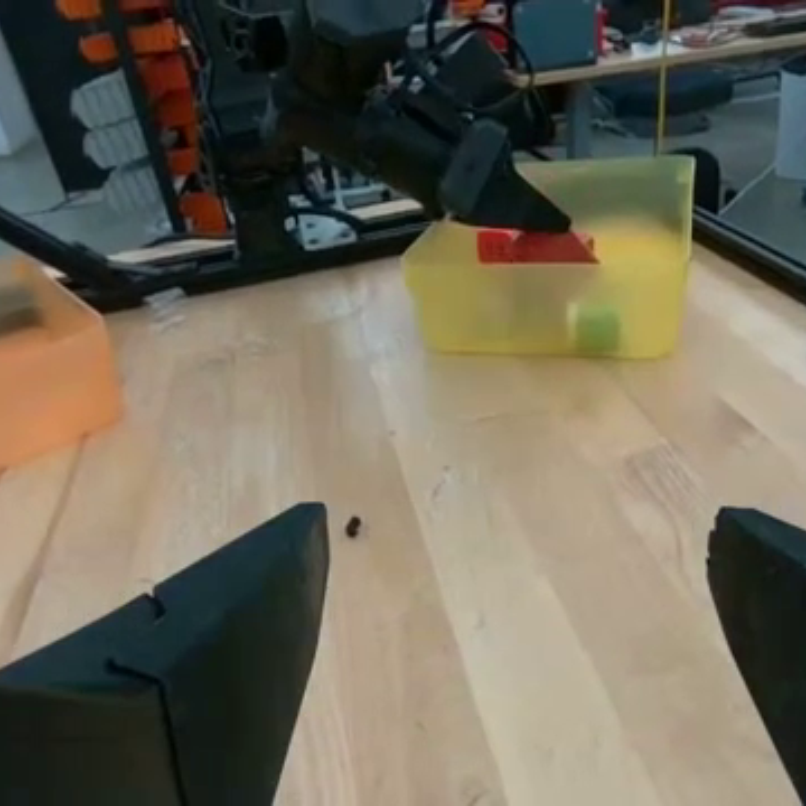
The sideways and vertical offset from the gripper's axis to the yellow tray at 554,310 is 5.8 centimeters to the right and 4.9 centimeters down.
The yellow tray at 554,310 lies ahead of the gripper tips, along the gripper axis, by 35.9 centimeters.
